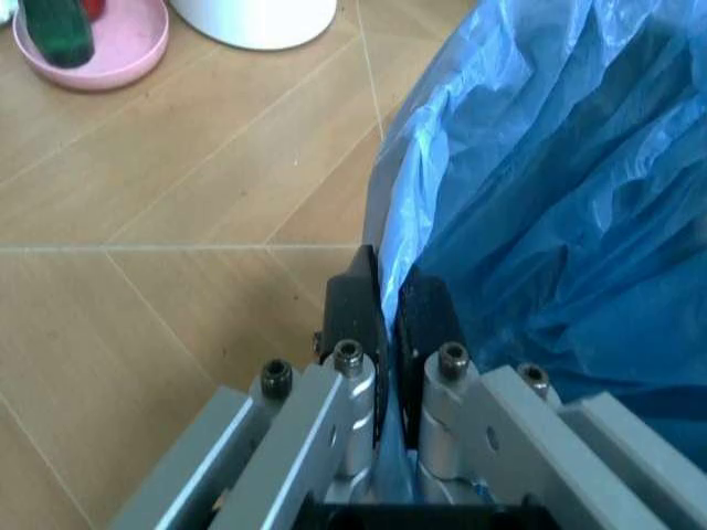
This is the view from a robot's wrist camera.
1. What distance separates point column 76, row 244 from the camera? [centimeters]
About 45.7 centimeters.
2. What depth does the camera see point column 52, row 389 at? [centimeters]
About 38.8 centimeters.
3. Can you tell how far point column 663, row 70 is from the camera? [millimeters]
About 161 millimeters.
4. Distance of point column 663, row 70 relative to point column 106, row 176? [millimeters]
About 596 millimeters.
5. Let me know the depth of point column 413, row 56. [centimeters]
About 75.4 centimeters.
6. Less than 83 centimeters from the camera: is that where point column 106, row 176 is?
Yes.
